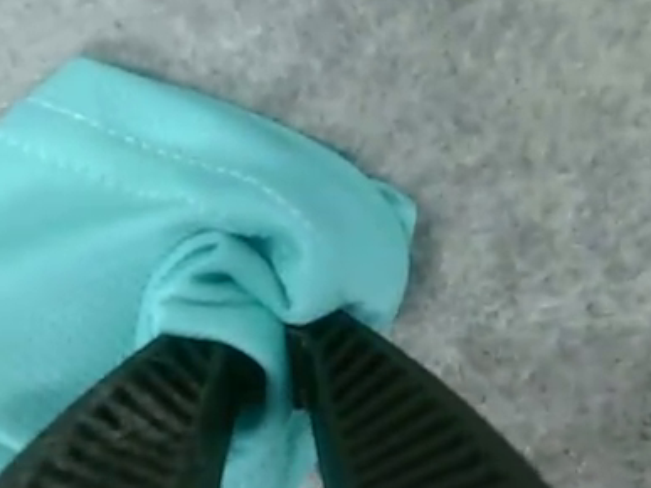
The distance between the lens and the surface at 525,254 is 119mm.
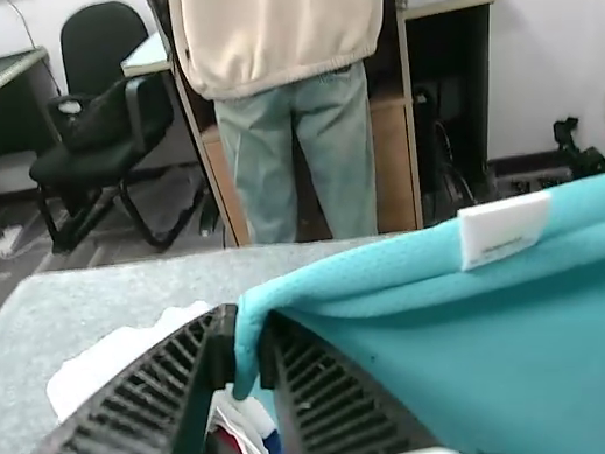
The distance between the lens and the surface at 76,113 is 1977mm.
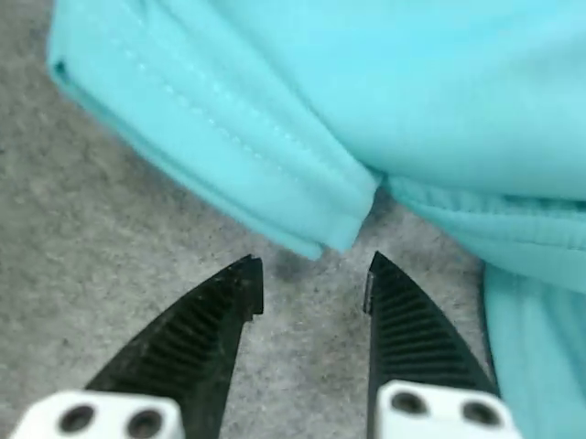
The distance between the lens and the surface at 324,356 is 150mm.
